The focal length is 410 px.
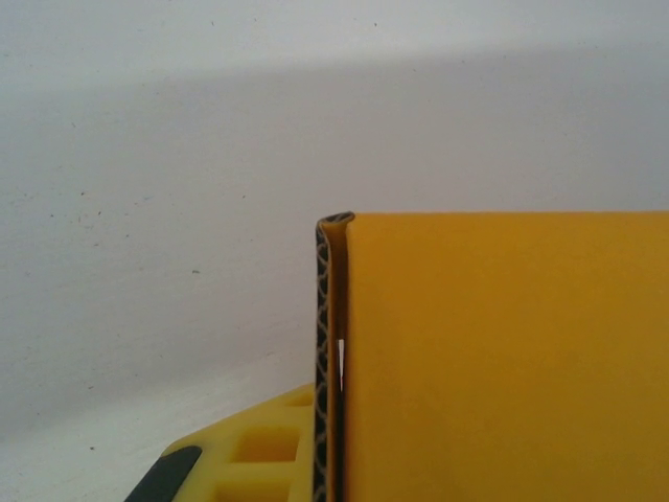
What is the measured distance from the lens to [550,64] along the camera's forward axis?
265mm

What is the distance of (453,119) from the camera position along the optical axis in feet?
0.740

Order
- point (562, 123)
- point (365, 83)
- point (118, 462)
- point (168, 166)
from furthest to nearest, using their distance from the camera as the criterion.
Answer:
point (562, 123), point (365, 83), point (168, 166), point (118, 462)

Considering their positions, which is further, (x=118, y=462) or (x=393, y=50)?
(x=393, y=50)

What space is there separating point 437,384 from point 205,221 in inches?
4.73

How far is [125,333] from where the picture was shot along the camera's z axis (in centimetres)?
14.7

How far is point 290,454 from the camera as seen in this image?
7.2 cm

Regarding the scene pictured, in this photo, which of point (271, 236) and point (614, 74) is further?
point (614, 74)

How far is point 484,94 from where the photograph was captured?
0.782ft

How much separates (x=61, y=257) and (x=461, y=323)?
0.140 metres

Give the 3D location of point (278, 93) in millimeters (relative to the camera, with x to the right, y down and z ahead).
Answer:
(-25, -74, 193)

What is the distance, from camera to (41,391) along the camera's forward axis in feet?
0.443

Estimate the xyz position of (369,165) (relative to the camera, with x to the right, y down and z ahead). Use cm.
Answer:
(1.9, -4.1, 19.9)

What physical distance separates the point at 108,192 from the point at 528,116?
232 mm

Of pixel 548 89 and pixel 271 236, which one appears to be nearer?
pixel 271 236

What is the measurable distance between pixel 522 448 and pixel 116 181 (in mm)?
159

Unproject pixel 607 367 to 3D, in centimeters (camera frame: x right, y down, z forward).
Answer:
(5.5, 2.3, 8.0)

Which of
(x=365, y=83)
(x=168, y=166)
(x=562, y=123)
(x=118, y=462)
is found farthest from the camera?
(x=562, y=123)

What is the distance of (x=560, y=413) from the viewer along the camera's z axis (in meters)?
0.075

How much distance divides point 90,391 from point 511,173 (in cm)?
22.5

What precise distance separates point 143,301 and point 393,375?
110mm

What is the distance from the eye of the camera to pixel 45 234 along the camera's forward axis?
0.147 metres

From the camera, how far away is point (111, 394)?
0.141m
